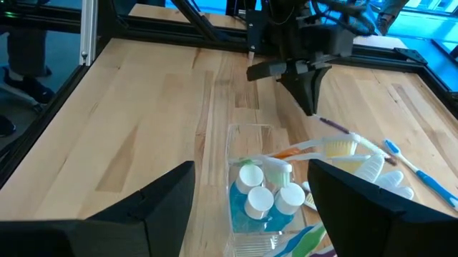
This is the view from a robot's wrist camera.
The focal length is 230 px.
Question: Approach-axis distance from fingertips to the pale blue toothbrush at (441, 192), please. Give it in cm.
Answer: About 18.5cm.

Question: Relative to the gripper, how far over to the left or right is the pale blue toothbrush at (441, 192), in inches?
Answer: About 11.5in to the right, I think.

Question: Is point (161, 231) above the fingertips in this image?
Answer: No.

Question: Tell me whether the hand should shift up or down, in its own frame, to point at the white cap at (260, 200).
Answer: You'd move down.

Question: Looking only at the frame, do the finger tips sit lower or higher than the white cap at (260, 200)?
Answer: In the frame, the finger tips appear higher than the white cap at (260, 200).

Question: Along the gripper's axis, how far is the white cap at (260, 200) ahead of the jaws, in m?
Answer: About 0.066m along the axis.

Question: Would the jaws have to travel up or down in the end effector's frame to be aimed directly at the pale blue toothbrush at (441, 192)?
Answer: It's down.

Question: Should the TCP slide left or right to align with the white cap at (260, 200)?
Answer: Going by the photo, right.

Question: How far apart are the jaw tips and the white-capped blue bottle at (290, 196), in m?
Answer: roughly 0.108m

